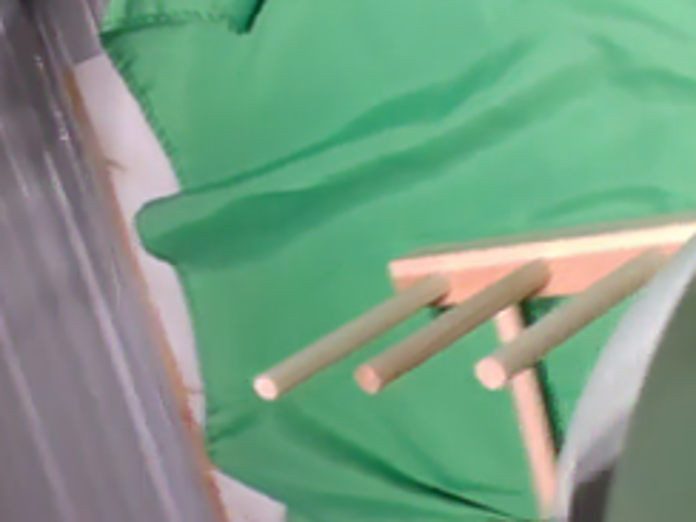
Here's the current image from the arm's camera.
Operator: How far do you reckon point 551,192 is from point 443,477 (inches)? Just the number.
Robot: 5.2
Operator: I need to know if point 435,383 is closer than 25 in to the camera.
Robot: Yes
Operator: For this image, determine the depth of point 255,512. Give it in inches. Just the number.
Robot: 23.3
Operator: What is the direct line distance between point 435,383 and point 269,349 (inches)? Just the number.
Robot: 3.2
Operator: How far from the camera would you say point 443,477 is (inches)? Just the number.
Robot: 19.7
